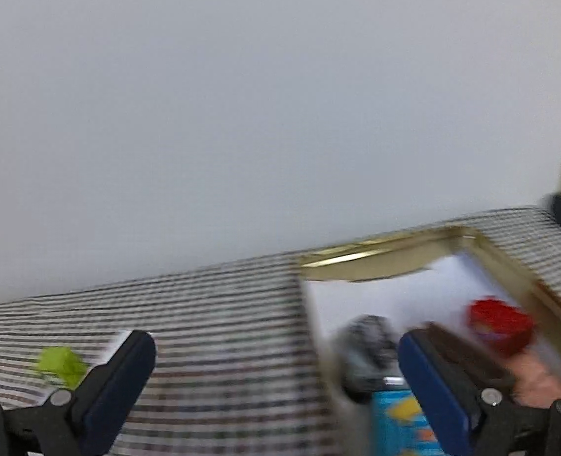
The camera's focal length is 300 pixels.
How much distance separates the camera from the gold-rimmed tray @ (511, 266)? Tell me briefly. The depth of the gold-rimmed tray @ (511, 266) is 25.0cm.
What distance is there between the gold-rimmed tray @ (511, 266) and the spot at pixel (248, 445)? Answer in a sentence. The distance from the gold-rimmed tray @ (511, 266) to the spot at pixel (248, 445) is 29.7cm.
which of the spot at pixel (124, 76) and the spot at pixel (266, 430) does the camera see from farther away
Answer in a sentence. Between the spot at pixel (124, 76) and the spot at pixel (266, 430), the one lying at greater depth is the spot at pixel (124, 76).
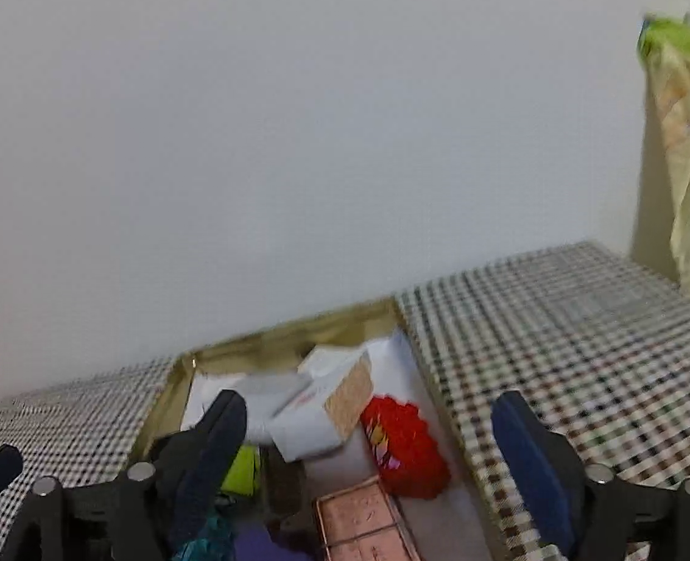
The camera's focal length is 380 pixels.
How much distance separates the camera from the copper-pink flat box @ (369, 550)? Tell me briefly. The depth of the copper-pink flat box @ (369, 550) is 13.1cm.
What distance is there between the copper-pink flat box @ (369, 550) and the red brick @ (406, 447)? Answer in a sentence. The distance from the copper-pink flat box @ (369, 550) to the red brick @ (406, 447) is 5.9cm.
which of the red brick @ (406, 447) and the tray @ (302, 328) does the camera see from farther away
Answer in a sentence. Between the red brick @ (406, 447) and the tray @ (302, 328), the one lying at greater depth is the tray.
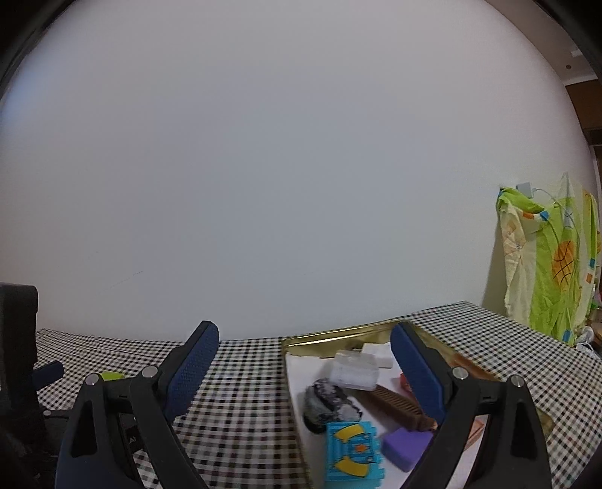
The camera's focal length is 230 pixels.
How much distance separates the camera from the tin @ (320, 335)? Tell me briefly. The depth of the tin @ (320, 335) is 32.7cm.
What distance is there between the tin @ (320, 335) and the spot at pixel (409, 101)? Answer in a sentence. The distance from the tin @ (320, 335) to the spot at pixel (409, 101) is 49.2cm.
which of the spot at pixel (409, 101) and the brown ridged comb @ (399, 406) does the camera see from farther away
Answer in a sentence. Between the spot at pixel (409, 101) and the brown ridged comb @ (399, 406), the one lying at greater depth is the spot at pixel (409, 101).
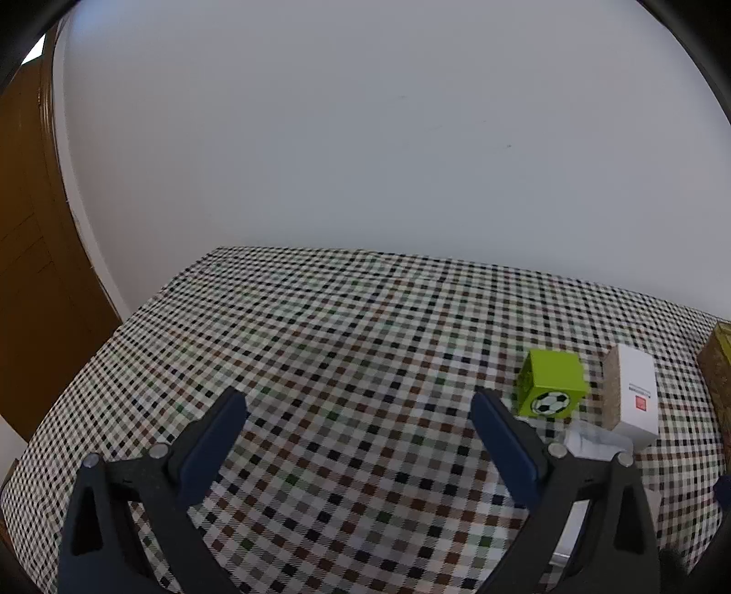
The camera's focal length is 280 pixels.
How much distance separates the camera from the desk @ (320, 329)? Tell me briefly. The depth of the desk @ (320, 329) is 25.5cm.
What distance is there between the desk @ (320, 329) and the green cube @ (553, 384)? Answer in a sentence. The distance from the desk @ (320, 329) to the green cube @ (553, 384) is 19.5cm.
which of the plain white wall @ (366, 137) and the spot at pixel (241, 213) does the camera see from farther away
Answer in a sentence. Between the plain white wall @ (366, 137) and the spot at pixel (241, 213), the one lying at greater depth is the spot at pixel (241, 213).
